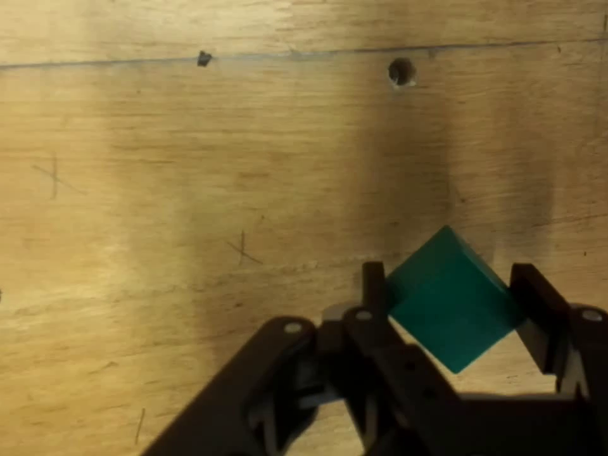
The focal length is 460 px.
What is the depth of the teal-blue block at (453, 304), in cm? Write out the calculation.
Real size: about 3.9 cm
Opposite edges: (410, 257), (490, 346)
Size in pixels = sqrt((490 - 410)^2 + (346 - 257)^2) = 120 px
Distance from the camera = focal length * real size / size in pixels = 460 * 3.9 / 120 = 14.9 cm
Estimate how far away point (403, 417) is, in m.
0.083
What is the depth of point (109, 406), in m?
0.182
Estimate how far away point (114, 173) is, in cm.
15.9
